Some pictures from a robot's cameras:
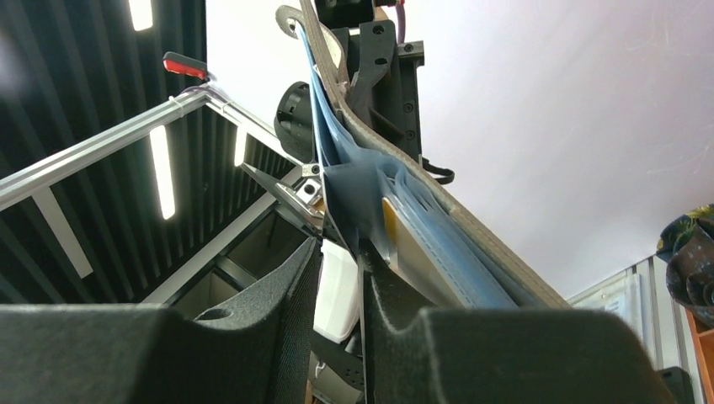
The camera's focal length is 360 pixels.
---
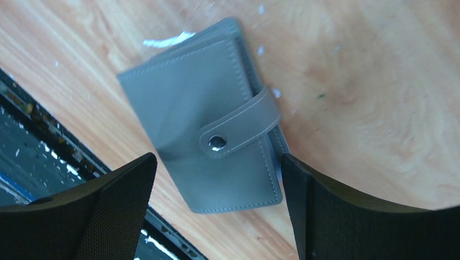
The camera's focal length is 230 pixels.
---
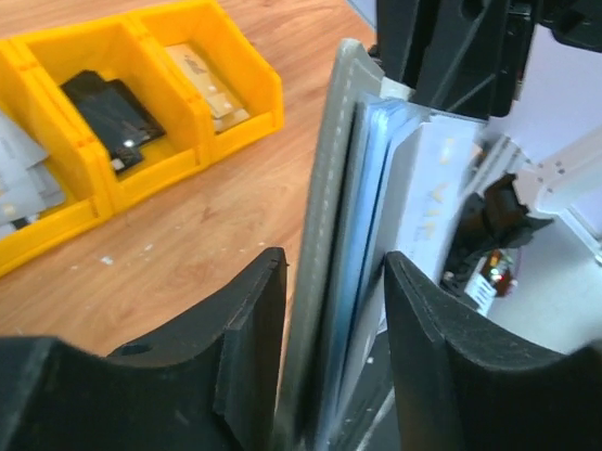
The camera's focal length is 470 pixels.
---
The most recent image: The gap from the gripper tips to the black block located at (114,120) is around 43.4 centimeters.
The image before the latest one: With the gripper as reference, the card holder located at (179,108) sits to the left.
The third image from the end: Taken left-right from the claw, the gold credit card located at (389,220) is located 1.9 centimeters to the right.
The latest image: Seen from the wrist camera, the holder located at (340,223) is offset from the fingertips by 0.2 centimeters to the right.
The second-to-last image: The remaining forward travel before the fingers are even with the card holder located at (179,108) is 1.1 centimeters.
